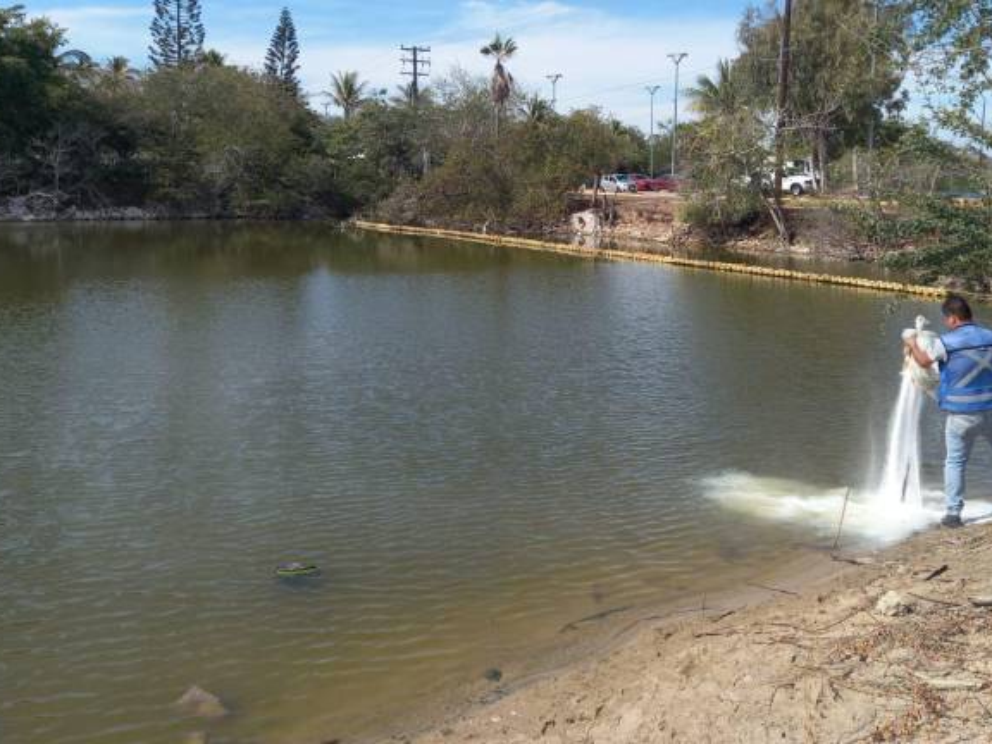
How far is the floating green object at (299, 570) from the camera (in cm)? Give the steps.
Edges: (274, 571), (318, 567)
Real size ≈ 32.2 cm
Apparent size = √((318 - 274)² + (571 - 567)²) = 44 px
Focal length ≈ 1100 px
Distance = focal length × real size / apparent size = 1100 × 32.2 / 44 = 805.0 cm
